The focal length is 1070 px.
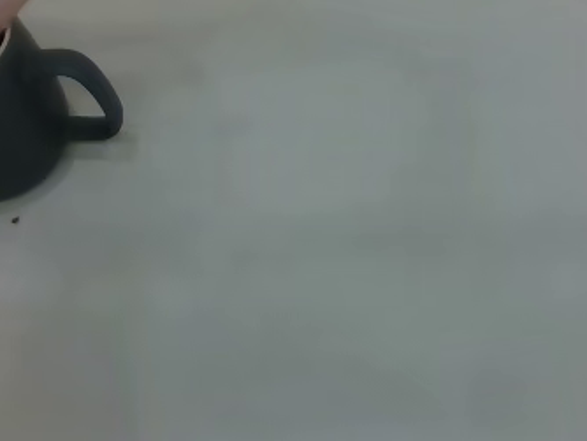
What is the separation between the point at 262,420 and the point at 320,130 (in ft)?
0.596

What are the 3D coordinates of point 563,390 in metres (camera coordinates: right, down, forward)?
(0.131, 0.083, 0.512)

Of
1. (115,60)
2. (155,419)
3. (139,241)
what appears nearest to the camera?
(155,419)

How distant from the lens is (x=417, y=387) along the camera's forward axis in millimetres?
519

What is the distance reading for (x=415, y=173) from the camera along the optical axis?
0.593 meters

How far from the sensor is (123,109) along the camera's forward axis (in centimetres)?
63.6

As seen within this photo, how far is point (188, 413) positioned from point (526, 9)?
1.055ft

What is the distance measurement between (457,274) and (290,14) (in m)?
0.211

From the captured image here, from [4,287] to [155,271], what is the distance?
0.080 metres

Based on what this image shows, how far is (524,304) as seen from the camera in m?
0.541

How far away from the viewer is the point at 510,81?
62.4 centimetres

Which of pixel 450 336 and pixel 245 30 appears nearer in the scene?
pixel 450 336

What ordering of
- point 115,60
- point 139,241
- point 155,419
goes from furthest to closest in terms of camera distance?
point 115,60
point 139,241
point 155,419

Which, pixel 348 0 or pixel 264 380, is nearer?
pixel 264 380

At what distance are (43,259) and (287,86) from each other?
0.570ft

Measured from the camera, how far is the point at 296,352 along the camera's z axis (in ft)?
1.759

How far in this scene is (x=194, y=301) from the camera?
21.96 inches

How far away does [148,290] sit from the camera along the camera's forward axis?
1.849 feet

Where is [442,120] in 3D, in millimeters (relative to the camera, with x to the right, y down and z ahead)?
(84, -57, 612)

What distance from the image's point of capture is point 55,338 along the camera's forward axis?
1.812 feet

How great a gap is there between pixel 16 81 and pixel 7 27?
0.027m

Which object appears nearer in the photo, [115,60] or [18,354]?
[18,354]

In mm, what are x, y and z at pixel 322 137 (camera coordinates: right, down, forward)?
(17, -47, 612)
